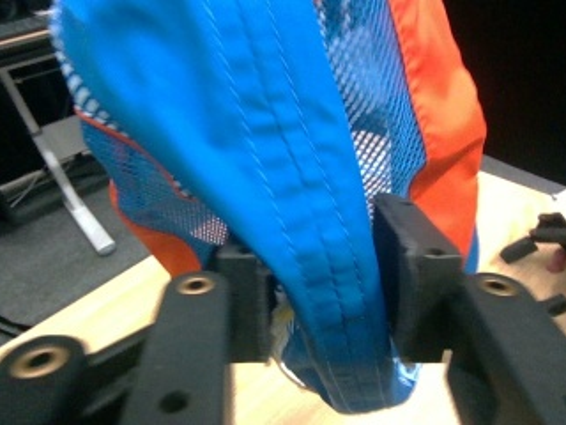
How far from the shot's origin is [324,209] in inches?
3.10

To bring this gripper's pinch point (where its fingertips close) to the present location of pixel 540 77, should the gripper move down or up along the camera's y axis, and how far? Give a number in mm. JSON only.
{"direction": "up", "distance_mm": 368}

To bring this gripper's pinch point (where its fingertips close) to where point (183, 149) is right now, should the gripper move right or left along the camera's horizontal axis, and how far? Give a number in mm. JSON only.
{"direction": "left", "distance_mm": 31}

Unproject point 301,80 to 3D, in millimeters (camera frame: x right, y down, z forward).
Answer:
(4, -25, 73)

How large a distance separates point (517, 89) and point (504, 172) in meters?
0.25

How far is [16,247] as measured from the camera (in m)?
1.54

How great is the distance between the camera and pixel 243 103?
2.90 inches

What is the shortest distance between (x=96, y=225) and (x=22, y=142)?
0.63 meters

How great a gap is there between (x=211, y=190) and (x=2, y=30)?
1406 millimetres

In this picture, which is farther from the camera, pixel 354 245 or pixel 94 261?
pixel 94 261

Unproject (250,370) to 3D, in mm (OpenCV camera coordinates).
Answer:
(-34, 167, 404)

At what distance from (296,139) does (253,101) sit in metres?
0.01

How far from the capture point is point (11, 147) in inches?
68.59

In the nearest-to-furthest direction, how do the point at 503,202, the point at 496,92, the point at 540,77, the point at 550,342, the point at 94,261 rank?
1. the point at 550,342
2. the point at 503,202
3. the point at 540,77
4. the point at 496,92
5. the point at 94,261

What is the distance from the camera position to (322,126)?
0.247 ft

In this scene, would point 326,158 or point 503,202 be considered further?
point 503,202

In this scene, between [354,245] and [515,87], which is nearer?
[354,245]

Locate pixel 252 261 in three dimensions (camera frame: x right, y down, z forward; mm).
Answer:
(-6, 10, 79)

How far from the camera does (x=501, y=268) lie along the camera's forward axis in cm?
47.9

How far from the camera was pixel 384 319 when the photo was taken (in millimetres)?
89

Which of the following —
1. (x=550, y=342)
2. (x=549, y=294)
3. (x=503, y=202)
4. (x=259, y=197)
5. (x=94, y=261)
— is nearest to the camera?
(x=550, y=342)

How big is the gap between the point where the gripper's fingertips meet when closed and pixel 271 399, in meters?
0.33

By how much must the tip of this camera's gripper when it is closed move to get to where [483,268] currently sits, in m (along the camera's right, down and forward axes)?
(0.243, 0.068, 0.369)

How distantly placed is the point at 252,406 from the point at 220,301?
355 mm

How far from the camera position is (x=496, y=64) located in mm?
1101

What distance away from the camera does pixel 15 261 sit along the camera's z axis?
4.828 feet

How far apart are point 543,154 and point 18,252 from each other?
1.87m
